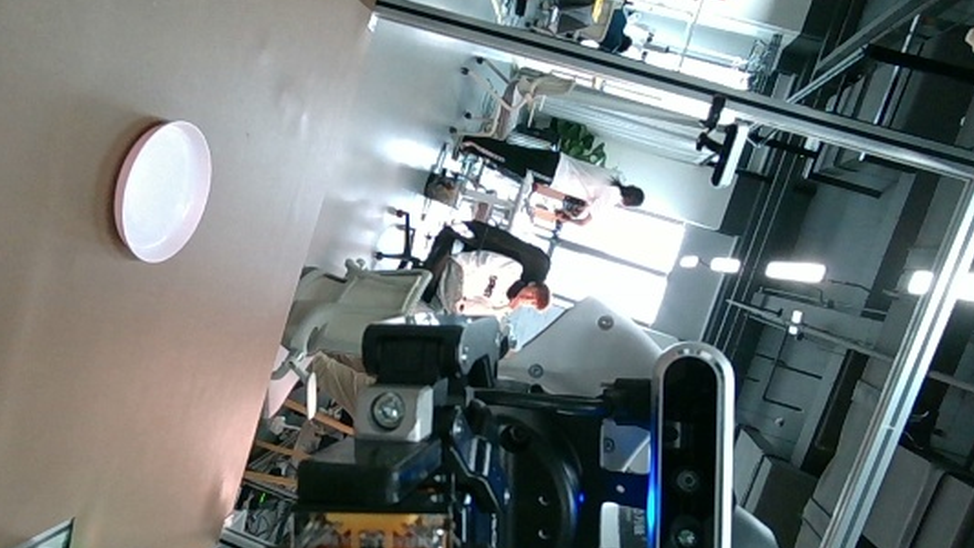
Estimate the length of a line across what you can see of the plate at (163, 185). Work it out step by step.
Physical span: about 18.2 cm
Opposite edges: (139, 259), (184, 123)
Span in pixels = sqrt((184 - 139)^2 + (259 - 123)^2) = 143 px
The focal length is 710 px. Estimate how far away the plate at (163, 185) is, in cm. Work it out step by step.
Depth = focal length * physical span / span in pixels = 710 * 18.2 / 143 = 90.4 cm
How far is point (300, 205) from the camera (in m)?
1.40
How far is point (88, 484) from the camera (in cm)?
97.5
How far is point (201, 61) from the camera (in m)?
0.92
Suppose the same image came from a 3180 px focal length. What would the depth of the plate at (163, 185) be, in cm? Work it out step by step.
Depth = focal length * physical span / span in pixels = 3180 * 18.2 / 143 = 404.7 cm
